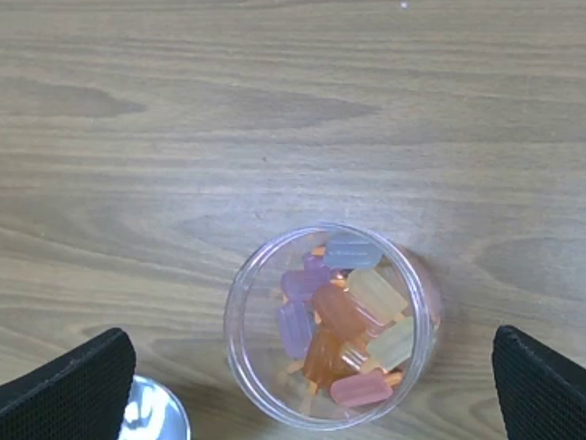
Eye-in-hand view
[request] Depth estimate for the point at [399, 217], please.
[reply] Roughly 30 cm.
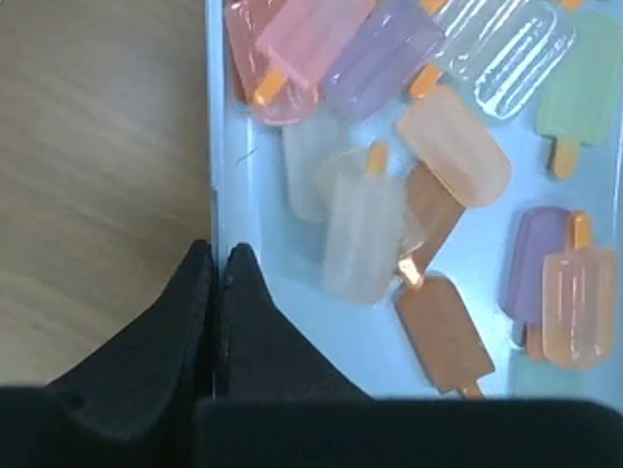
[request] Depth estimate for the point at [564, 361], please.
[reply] Roughly 18 cm.
